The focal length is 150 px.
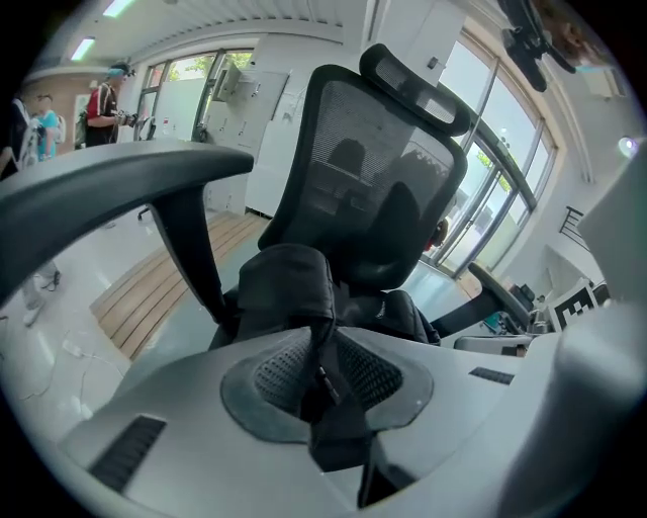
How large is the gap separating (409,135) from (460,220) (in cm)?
288.5

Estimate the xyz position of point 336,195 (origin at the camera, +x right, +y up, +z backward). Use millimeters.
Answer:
(29, 150, -373)

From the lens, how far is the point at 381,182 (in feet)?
1.193

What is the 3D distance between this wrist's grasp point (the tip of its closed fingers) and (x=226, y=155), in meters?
0.185

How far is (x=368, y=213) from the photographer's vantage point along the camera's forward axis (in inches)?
15.43

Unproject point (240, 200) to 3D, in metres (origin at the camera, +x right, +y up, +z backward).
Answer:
(-1.024, 0.652, -1.654)

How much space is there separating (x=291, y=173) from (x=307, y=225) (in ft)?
0.443

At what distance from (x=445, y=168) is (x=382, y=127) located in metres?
0.228

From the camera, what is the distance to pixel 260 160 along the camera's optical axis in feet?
4.596

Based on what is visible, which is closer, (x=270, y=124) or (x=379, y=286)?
(x=379, y=286)

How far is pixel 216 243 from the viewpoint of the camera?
3.793 feet

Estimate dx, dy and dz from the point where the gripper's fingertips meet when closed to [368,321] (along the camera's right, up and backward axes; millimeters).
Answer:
(79, -79, -171)

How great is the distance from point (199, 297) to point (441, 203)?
62.1cm

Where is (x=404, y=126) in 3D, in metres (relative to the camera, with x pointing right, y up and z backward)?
(0.218, 0.347, -0.313)

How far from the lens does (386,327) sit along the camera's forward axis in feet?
0.851

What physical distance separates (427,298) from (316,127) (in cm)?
210.6

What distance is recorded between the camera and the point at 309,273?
151mm

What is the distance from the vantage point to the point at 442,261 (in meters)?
2.597

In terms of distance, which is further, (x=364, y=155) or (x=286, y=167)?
(x=286, y=167)

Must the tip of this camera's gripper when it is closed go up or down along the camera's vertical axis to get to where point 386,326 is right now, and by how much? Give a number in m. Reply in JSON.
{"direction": "down", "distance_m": 0.082}

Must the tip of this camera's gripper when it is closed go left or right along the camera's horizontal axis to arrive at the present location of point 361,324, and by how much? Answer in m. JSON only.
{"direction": "right", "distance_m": 0.062}

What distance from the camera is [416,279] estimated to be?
1.993 metres

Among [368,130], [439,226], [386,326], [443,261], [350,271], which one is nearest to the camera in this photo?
[386,326]

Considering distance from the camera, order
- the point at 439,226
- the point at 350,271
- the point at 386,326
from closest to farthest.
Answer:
1. the point at 386,326
2. the point at 350,271
3. the point at 439,226

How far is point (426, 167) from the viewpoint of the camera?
35.2 cm

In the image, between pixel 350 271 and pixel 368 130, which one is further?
pixel 350 271

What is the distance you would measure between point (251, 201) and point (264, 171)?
39.1 cm
